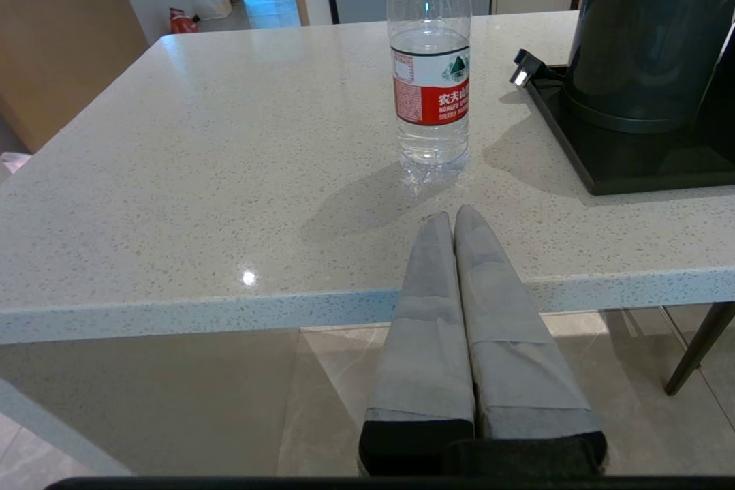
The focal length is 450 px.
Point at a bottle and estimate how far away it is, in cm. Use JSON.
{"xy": [427, 22], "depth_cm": 31.7}
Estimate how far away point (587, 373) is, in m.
1.267
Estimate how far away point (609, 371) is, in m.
1.264
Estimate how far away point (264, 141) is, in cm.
48.0
